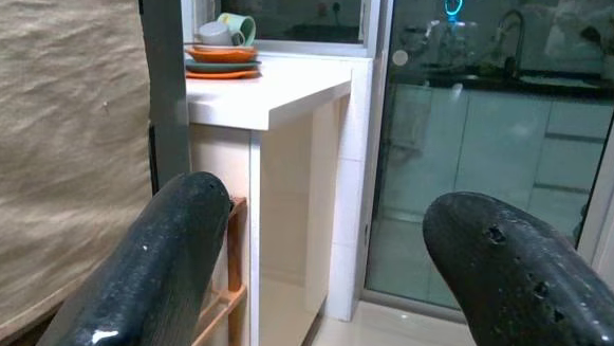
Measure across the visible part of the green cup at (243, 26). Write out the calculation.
True size: about 8.2 cm
Edge pixels: (228, 12), (254, 37)
Size in pixels = sqrt((254 - 228)^2 + (37 - 12)^2) = 36 px
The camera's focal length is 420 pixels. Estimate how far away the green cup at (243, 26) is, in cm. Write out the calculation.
Depth = focal length * true size / size in pixels = 420 * 8.2 / 36 = 95.7 cm
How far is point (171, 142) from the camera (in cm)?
53.7
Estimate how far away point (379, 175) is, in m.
1.24
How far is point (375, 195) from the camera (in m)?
1.26
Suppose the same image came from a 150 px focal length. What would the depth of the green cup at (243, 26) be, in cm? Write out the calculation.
Depth = focal length * true size / size in pixels = 150 * 8.2 / 36 = 34.2 cm
